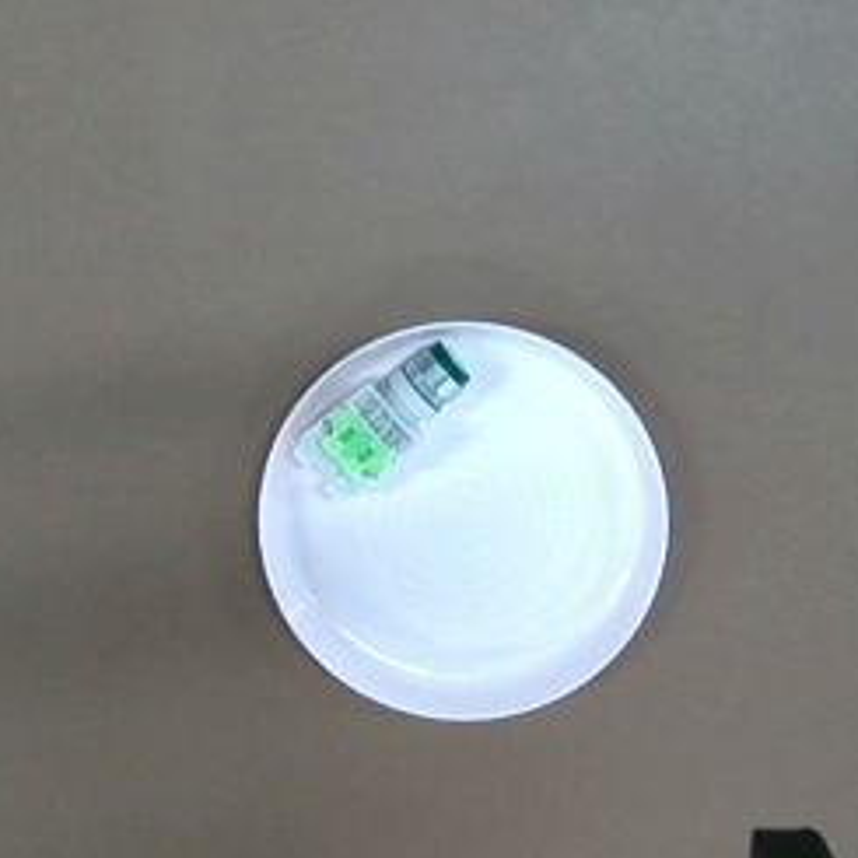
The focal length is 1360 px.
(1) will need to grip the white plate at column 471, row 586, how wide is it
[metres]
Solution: 0.184
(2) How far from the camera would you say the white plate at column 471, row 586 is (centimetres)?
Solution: 62.7
